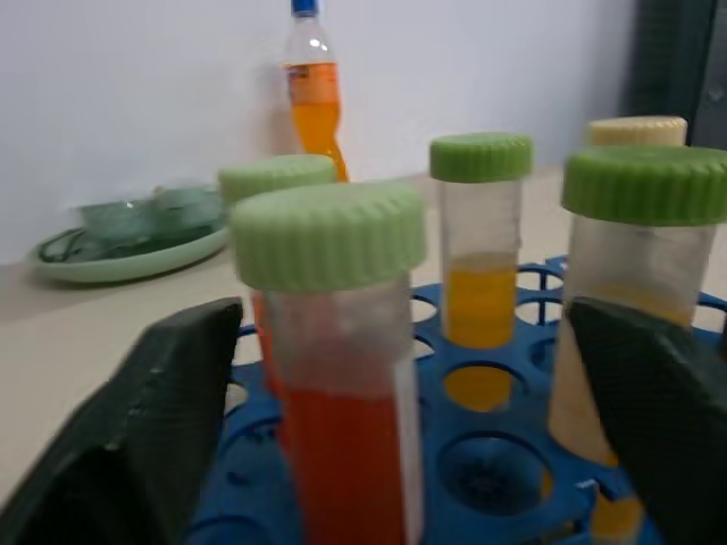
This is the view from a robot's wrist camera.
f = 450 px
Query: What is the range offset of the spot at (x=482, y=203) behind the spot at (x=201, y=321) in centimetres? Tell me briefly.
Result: It's 6.6 centimetres deeper.
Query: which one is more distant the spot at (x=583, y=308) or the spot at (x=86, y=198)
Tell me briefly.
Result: The farther one is the spot at (x=86, y=198).
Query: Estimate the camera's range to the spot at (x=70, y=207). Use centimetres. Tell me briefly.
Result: 48.8 centimetres from the camera.
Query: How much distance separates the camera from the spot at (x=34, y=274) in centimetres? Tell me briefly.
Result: That's 44.1 centimetres.
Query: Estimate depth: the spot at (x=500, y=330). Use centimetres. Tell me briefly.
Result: It's 16.5 centimetres away.
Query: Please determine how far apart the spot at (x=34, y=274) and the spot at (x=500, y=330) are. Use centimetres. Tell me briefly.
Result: That's roughly 46.9 centimetres.
